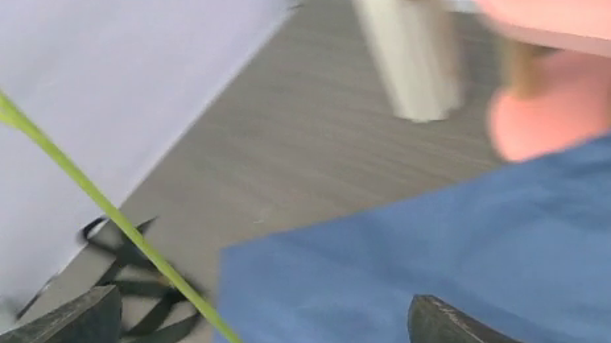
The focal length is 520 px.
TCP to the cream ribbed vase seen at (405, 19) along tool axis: 39.4 cm.
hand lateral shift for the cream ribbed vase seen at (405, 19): 12.8 cm to the right.
